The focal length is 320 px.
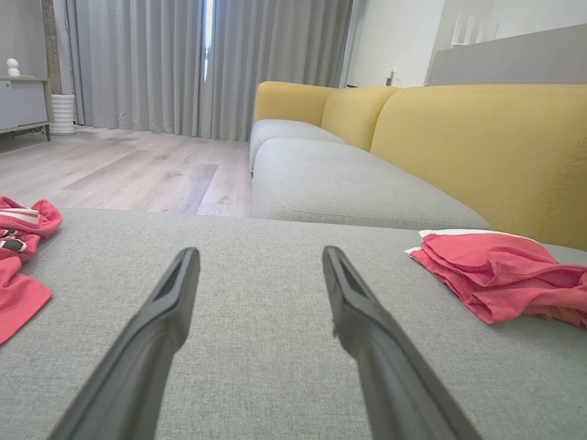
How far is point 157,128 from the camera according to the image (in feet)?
11.653

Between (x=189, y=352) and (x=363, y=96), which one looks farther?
(x=363, y=96)

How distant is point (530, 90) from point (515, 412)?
3.015ft

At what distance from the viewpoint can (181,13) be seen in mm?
3203

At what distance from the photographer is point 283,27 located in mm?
3386

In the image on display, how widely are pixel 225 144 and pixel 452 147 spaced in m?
2.639

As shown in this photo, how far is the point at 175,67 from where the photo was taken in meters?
3.355

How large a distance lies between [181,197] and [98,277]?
4.596 ft

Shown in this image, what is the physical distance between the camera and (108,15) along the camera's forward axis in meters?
3.099

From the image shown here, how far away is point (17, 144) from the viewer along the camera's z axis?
223.8cm

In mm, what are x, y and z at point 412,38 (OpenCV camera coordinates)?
(740, -1142, 2068)

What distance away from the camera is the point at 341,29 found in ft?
11.387

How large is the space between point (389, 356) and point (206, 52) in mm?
3897

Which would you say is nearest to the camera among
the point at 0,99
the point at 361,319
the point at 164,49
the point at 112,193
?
the point at 361,319

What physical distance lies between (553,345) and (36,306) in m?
0.457

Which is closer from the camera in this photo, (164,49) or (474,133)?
(474,133)

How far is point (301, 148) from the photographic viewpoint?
4.290 feet

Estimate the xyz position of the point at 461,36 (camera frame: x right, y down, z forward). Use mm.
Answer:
(903, -991, 1790)

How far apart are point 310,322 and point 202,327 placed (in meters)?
0.093

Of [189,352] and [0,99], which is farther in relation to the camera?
[0,99]

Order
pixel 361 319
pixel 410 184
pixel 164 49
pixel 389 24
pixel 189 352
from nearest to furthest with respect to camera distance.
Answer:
1. pixel 361 319
2. pixel 189 352
3. pixel 410 184
4. pixel 389 24
5. pixel 164 49

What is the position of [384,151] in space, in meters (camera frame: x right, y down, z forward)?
(0.435, -0.331, 1.582)

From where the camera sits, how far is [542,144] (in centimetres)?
76.0
